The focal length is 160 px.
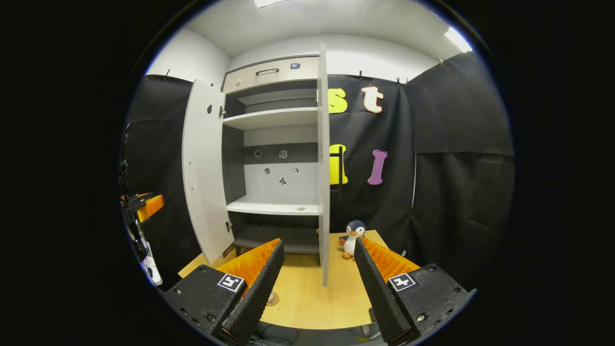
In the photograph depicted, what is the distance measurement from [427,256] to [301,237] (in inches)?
42.70

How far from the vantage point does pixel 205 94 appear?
1.553ft

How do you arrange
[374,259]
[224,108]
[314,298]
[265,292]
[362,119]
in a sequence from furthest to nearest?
[362,119] → [224,108] → [314,298] → [374,259] → [265,292]

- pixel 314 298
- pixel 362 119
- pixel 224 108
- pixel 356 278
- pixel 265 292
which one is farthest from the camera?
pixel 362 119

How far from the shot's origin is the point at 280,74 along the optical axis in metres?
0.603

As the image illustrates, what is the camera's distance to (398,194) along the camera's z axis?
115.8 cm

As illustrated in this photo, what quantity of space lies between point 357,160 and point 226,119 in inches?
37.16

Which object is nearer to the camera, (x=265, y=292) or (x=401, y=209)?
(x=265, y=292)

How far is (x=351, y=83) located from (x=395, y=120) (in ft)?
1.677

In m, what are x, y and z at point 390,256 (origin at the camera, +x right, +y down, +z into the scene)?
(0.065, 0.072, 0.093)

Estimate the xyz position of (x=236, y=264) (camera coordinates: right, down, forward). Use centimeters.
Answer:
(-5.4, 7.5, 8.8)

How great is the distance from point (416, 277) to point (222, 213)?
2.667ft

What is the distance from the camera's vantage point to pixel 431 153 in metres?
0.891

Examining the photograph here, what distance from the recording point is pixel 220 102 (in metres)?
0.617

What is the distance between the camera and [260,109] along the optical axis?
89.6 cm

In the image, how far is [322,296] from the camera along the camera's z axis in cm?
41.1

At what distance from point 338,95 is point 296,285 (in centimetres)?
140.1

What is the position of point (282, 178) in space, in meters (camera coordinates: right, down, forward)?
(-0.147, 0.035, 0.932)

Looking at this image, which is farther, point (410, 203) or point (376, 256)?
point (410, 203)

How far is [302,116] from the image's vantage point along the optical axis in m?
0.669

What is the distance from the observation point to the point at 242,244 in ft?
2.274

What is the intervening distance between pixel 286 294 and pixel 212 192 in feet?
1.957
